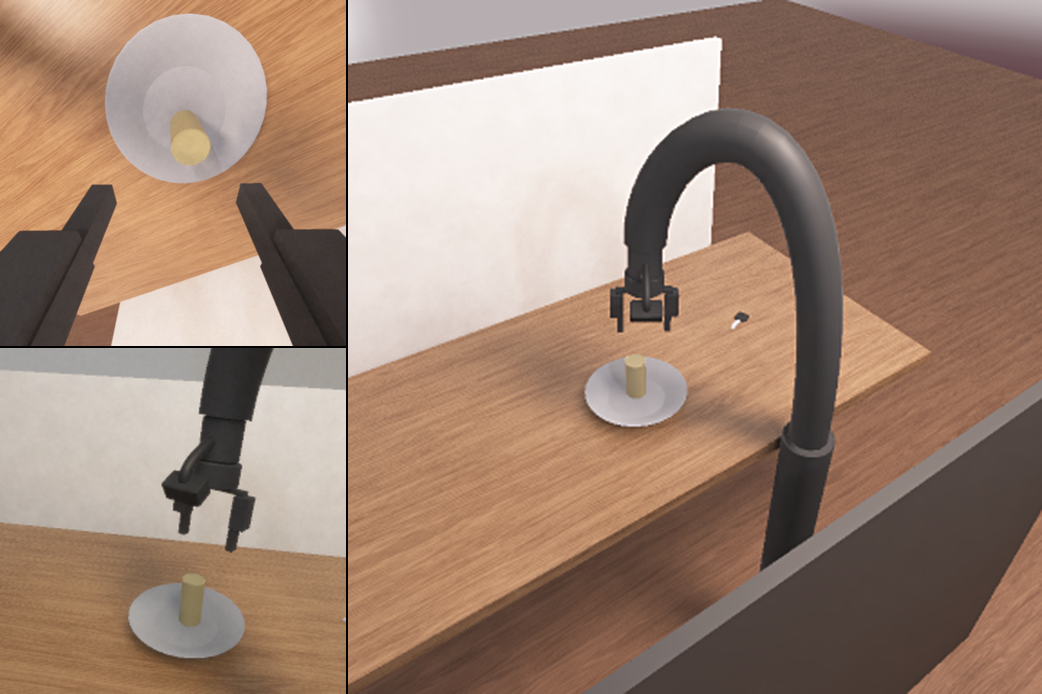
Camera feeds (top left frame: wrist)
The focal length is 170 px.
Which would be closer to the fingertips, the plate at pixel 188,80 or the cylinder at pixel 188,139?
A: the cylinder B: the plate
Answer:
A
